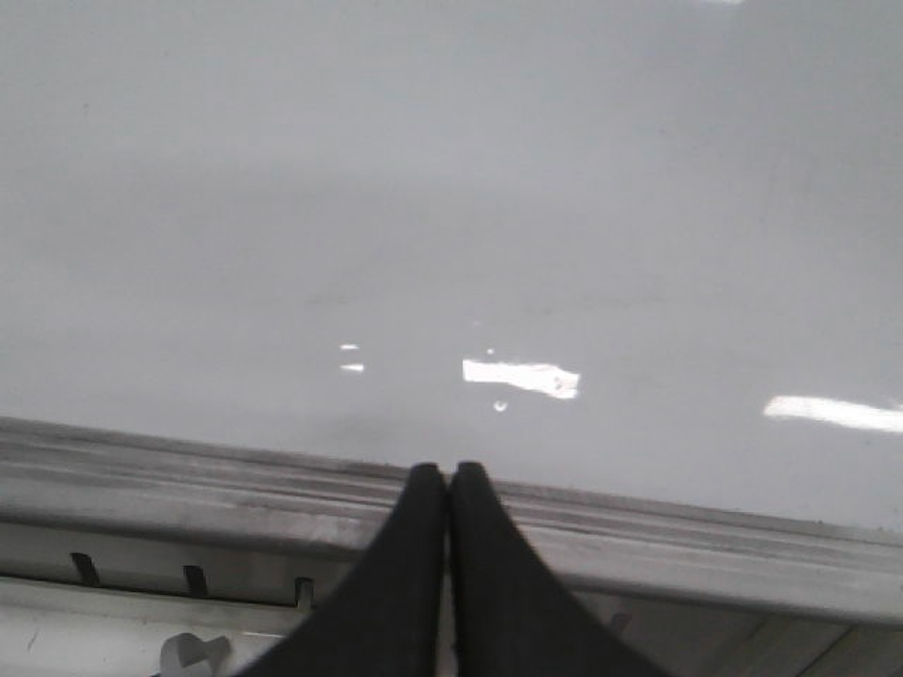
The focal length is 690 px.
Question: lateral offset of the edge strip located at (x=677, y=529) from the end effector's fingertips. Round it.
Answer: Right 5 cm

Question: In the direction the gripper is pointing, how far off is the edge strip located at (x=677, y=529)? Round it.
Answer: About 3 cm

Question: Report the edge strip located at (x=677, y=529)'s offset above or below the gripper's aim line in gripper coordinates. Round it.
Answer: Down 3 cm

